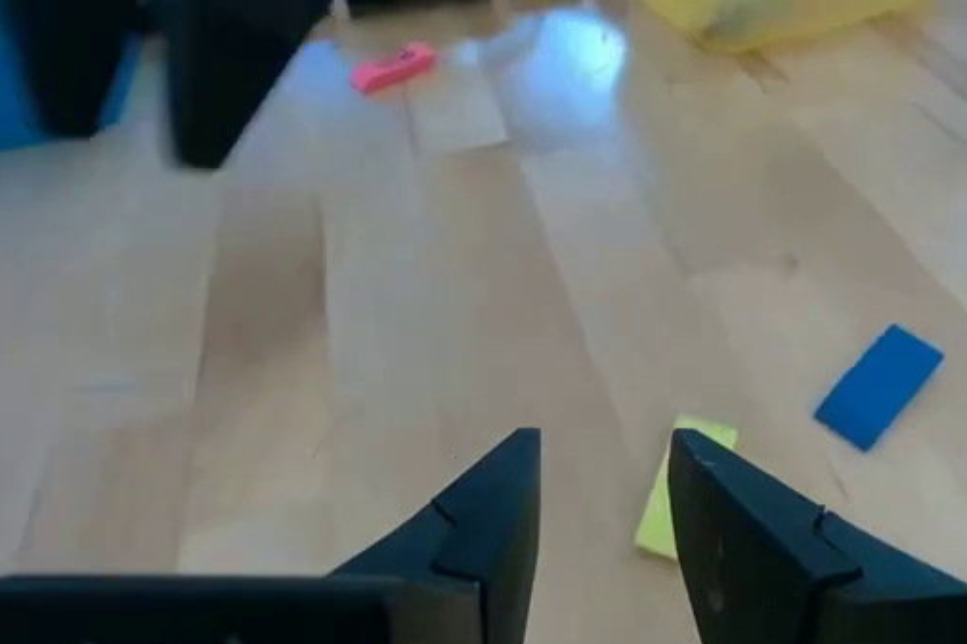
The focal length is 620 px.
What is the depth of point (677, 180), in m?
0.285
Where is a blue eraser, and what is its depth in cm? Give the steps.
Pixel: (881, 383)
Opposite edges: (854, 365), (904, 406)
Apparent size = sqrt((904 - 854)^2 + (406 - 365)^2) = 65 px
Real size: about 2.0 cm
Depth = focal length * real size / apparent size = 620 * 2.0 / 65 = 19.1 cm
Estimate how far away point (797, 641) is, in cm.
6.2
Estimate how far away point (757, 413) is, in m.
0.205
